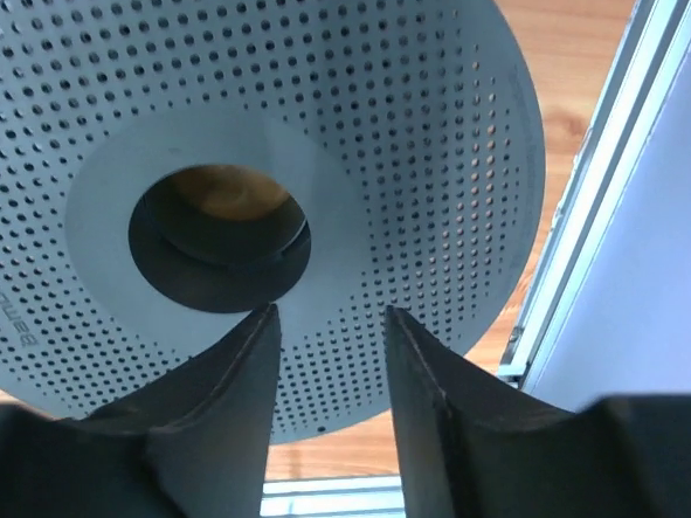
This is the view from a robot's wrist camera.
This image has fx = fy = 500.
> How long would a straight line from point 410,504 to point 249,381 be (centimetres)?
4.2 centimetres
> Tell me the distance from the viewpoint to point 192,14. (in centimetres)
11.2 centimetres
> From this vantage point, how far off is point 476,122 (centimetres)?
13.5 centimetres
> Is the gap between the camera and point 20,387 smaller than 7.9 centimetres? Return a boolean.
False
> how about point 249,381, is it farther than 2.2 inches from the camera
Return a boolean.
True
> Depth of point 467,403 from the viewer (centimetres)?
7.5 centimetres
